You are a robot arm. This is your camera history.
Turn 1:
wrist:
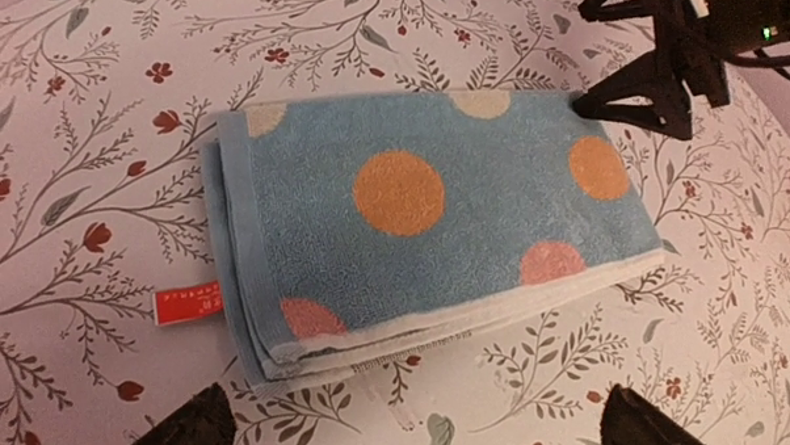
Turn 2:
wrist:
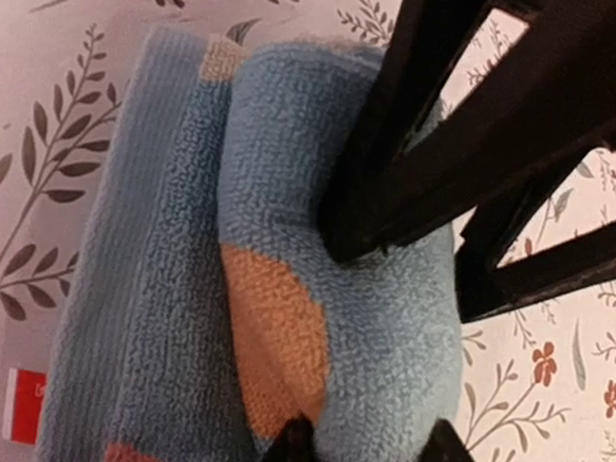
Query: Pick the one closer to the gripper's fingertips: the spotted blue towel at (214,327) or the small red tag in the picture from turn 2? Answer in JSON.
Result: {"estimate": "spotted blue towel"}
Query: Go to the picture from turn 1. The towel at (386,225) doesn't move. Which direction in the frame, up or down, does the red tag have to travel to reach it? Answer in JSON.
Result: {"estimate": "up"}
